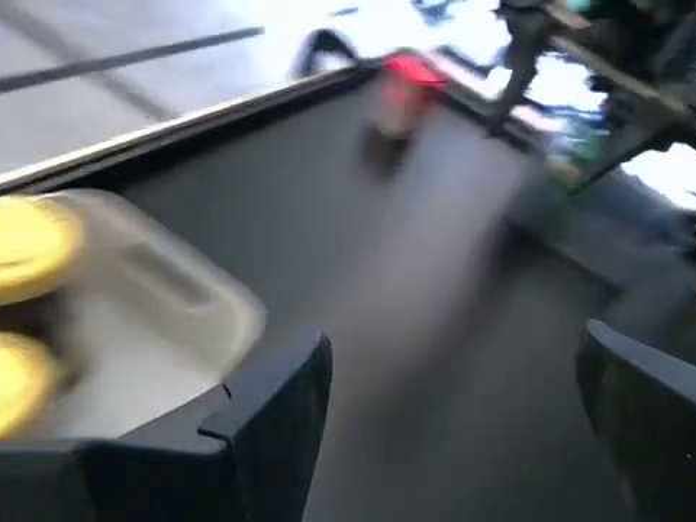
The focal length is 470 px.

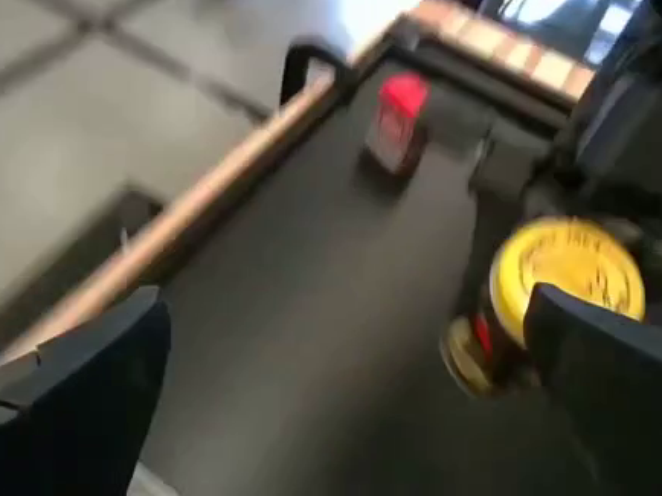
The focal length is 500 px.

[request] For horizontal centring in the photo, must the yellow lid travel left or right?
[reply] left
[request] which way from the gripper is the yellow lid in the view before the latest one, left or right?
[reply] left
